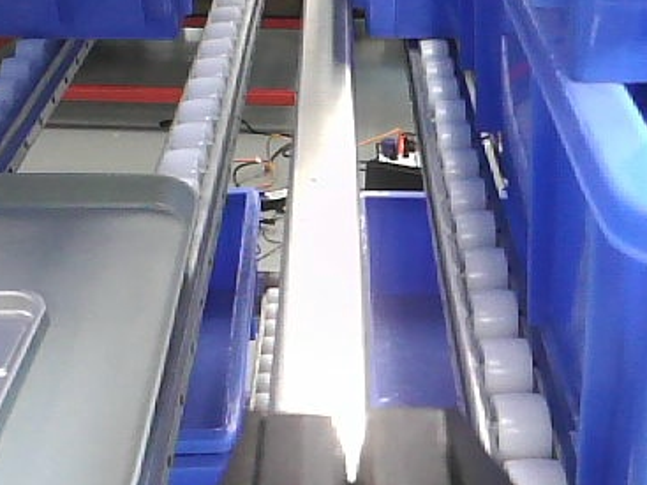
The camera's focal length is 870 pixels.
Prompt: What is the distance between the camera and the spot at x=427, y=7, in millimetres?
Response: 643 millimetres or so.

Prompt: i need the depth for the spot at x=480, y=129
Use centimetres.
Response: That's 53.8 centimetres.

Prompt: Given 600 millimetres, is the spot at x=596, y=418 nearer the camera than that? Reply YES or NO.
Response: YES

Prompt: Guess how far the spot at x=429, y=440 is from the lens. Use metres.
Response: The spot at x=429, y=440 sits about 0.101 metres away.

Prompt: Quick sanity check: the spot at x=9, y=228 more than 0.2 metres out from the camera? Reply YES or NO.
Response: YES

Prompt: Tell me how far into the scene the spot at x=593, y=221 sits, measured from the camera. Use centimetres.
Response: That's 25.2 centimetres.

